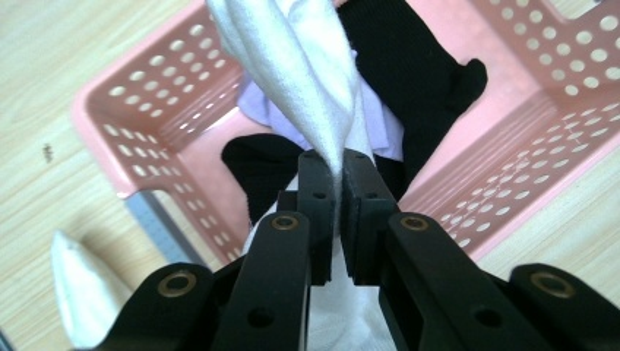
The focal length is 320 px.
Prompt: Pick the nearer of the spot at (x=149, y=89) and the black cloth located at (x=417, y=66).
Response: spot at (x=149, y=89)

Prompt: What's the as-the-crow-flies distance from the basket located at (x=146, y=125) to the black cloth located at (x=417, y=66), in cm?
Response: 21

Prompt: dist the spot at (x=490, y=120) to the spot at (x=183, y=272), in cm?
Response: 27

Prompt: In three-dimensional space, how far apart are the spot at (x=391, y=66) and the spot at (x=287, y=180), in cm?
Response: 12

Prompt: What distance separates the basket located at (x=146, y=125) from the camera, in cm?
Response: 24

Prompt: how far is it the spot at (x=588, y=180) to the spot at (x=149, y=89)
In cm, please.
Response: 34

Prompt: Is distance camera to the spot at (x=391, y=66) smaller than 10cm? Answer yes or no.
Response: No.

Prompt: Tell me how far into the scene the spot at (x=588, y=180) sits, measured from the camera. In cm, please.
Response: 26

